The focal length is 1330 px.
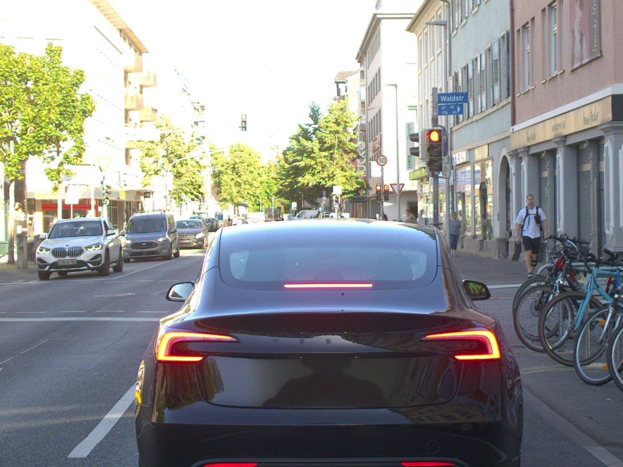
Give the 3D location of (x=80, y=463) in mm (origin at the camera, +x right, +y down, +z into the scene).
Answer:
(-1396, 1383, 8080)

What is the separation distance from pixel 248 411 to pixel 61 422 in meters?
4.36

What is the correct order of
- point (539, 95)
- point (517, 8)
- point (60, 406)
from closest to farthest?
1. point (60, 406)
2. point (539, 95)
3. point (517, 8)

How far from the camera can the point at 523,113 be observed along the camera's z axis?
40.1m

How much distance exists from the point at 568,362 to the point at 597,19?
18.7m

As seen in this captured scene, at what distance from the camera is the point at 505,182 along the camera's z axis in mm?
43804

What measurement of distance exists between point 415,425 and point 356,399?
0.90ft

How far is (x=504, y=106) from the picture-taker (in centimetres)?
4384

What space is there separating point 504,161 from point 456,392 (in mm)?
38752

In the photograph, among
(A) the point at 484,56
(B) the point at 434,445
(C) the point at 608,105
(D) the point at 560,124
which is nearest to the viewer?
(B) the point at 434,445

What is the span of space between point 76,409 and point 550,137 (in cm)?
2644

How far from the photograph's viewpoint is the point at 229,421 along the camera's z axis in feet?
18.7

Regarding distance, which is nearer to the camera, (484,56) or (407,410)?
(407,410)

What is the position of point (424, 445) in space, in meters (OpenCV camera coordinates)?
(0.48, 0.89, 5.65)

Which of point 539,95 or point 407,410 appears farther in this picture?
point 539,95

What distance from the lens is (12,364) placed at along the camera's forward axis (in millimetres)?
13514

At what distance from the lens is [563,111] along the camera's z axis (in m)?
33.2

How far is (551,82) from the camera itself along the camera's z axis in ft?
116

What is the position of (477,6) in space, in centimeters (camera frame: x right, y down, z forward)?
(633, -863, 5085)

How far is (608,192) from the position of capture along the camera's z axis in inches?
1180

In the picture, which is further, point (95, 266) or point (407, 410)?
point (95, 266)

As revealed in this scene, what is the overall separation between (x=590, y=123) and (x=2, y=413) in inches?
874

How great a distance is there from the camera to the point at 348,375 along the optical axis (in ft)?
18.9
